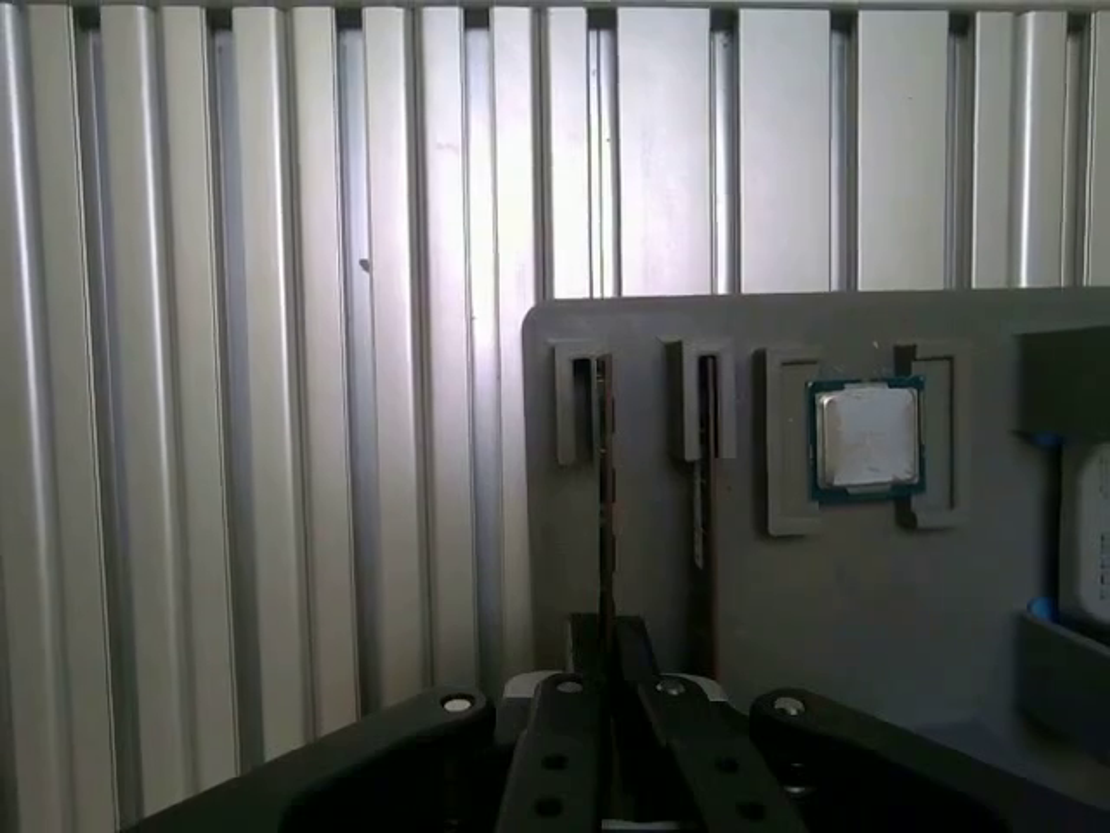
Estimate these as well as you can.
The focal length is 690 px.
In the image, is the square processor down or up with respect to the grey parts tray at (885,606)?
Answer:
Up.
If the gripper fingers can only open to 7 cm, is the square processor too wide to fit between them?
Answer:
No.
